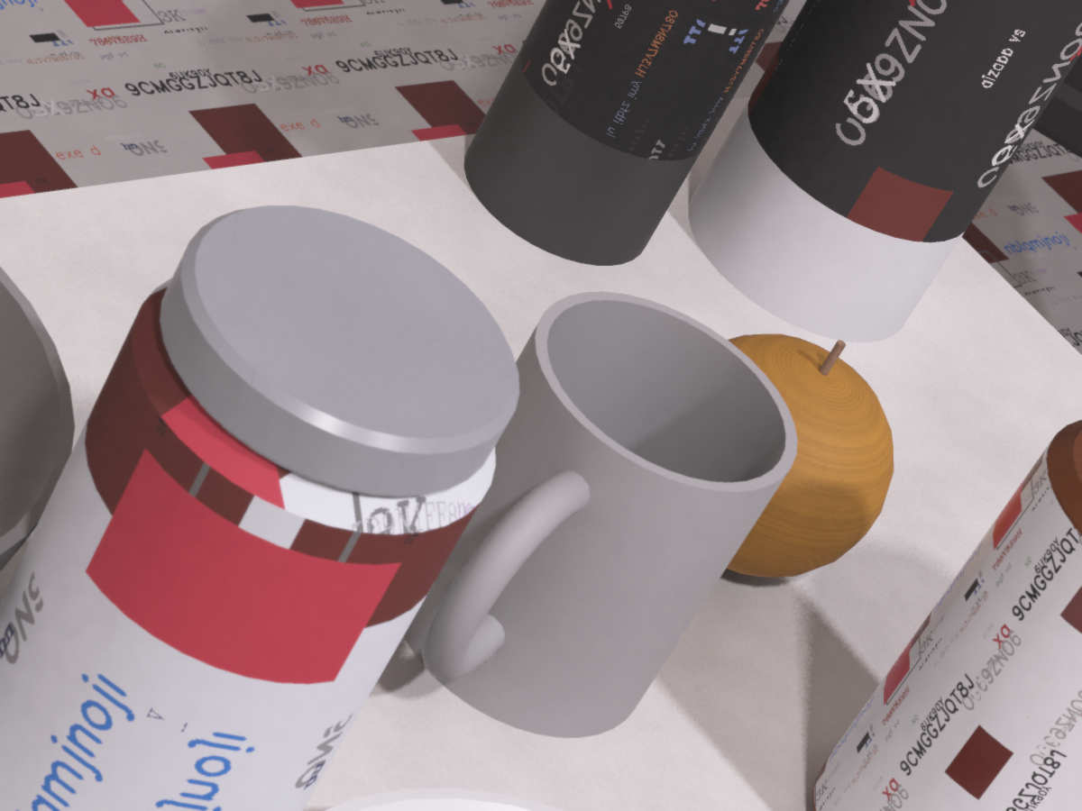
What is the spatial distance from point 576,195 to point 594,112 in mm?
27

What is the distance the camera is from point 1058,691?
2.376 feet

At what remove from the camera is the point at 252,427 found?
591mm

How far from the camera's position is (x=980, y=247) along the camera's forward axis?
2.442m

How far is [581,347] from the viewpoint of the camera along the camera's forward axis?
2.538 ft

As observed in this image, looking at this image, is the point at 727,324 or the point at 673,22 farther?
the point at 727,324

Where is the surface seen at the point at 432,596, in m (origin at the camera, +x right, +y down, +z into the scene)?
(-0.026, 0.045, 0.764)

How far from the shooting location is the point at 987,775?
74.1 cm

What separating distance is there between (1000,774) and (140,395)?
24.1cm

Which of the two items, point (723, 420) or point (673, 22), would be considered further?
point (673, 22)

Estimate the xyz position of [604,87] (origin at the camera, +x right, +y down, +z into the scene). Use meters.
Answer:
(0.018, -0.088, 0.900)

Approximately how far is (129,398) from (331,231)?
0.180ft

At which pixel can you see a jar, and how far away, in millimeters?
(248, 519), 597 millimeters

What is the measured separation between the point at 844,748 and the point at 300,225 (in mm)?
226

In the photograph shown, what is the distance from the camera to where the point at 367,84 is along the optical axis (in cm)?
223.3

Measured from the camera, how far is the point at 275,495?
59.5 centimetres

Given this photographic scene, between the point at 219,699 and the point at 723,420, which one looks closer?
the point at 219,699

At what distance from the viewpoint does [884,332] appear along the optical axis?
97.3 cm
